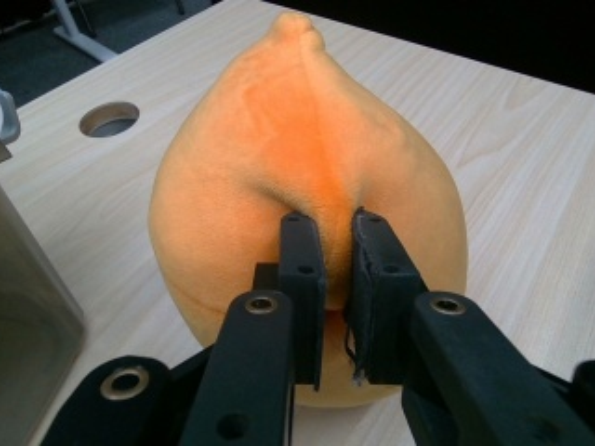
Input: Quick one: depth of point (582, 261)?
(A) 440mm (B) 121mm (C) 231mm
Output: (C)
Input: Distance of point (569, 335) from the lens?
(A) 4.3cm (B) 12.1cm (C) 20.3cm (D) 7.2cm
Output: (C)
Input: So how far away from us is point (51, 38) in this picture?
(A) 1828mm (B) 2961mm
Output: (A)
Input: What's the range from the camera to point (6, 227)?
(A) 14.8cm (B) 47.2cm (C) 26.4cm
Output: (A)
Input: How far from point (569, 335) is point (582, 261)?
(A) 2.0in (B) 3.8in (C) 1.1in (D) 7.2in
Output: (A)
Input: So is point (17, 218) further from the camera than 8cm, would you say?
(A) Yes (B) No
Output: (A)
